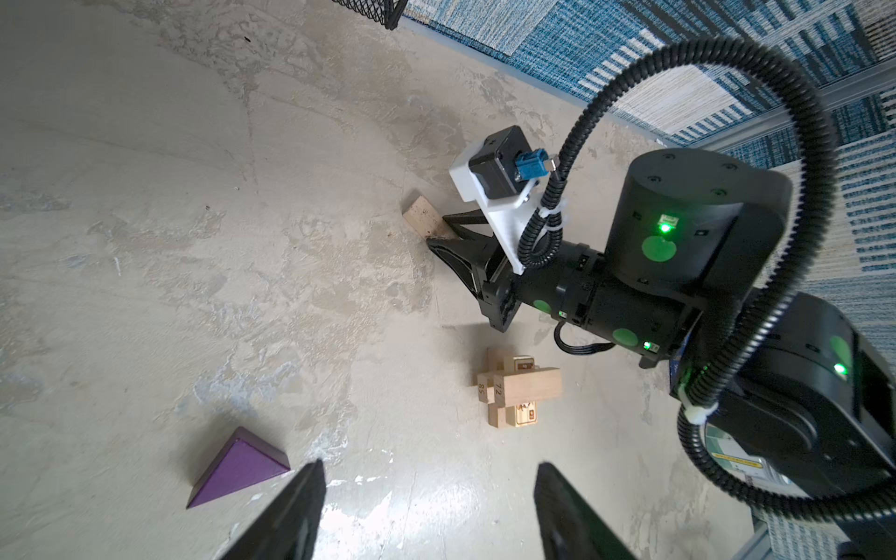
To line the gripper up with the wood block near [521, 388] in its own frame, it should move 3 inches right and 5 inches down.
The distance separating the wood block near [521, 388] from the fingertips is 8 inches.
